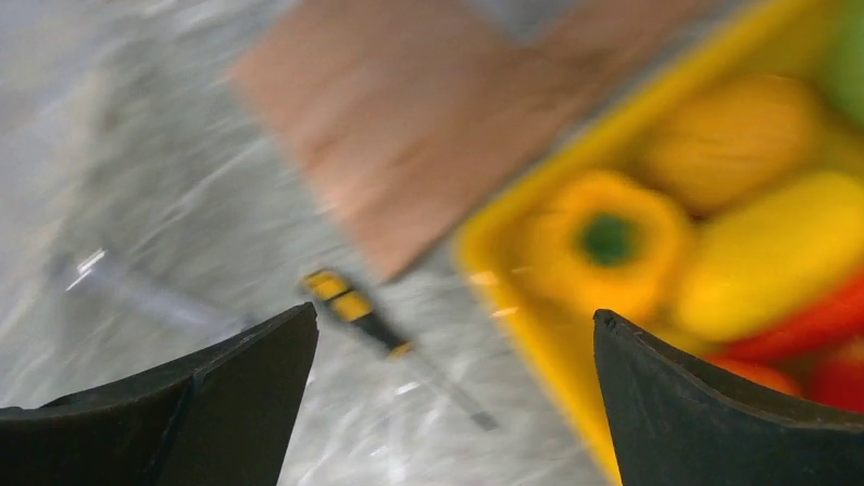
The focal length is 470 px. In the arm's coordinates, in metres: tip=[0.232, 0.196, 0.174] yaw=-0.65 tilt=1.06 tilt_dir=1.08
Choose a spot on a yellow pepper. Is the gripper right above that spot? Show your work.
Yellow pepper: pixel (609, 234)
Spot straight below the gripper: (513, 326)
Gap right in the image ≈ 0.050 m
Gap up in the image ≈ 0.042 m
Image right, in the arm's axes = (cos(yaw), sin(yaw)) = (cos(-0.65), sin(-0.65)) = (0.796, -0.605)
Image up, in the arm's axes = (-sin(yaw), cos(yaw)) = (0.605, 0.796)
Move = gap right × image right + gap up × image up = 0.050 × (0.796, -0.605) + 0.042 × (0.605, 0.796) = (0.065, 0.003) m
New position = tip + move = (0.232, 0.196) + (0.065, 0.003) = (0.297, 0.199) m
Length of the move = √(0.065² + 0.003²) = 0.065 m
Lined up (within 0.02 m)? 0.065 ≥ 0.02, so no
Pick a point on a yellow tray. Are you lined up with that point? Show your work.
Yellow tray: pixel (776, 40)
Spot straight below the gripper: (513, 326)
Gap right in the image ≈ 0.141 m
Gap up in the image ≈ 0.149 m
Image right, in the arm's axes = (cos(yaw), sin(yaw)) = (cos(-0.65), sin(-0.65)) = (0.796, -0.605)
Image up, in the arm's axes = (-sin(yaw), cos(yaw)) = (0.605, 0.796)
Move = gap right × image right + gap up × image up = 0.141 × (0.796, -0.605) + 0.149 × (0.605, 0.796) = (0.202, 0.033) m
New position = tip + move = (0.232, 0.196) + (0.202, 0.033) = (0.434, 0.229) m
Length of the move = √(0.202² + 0.033²) = 0.205 m
Lined up (within 0.02 m)? 0.205 ≥ 0.02, so no
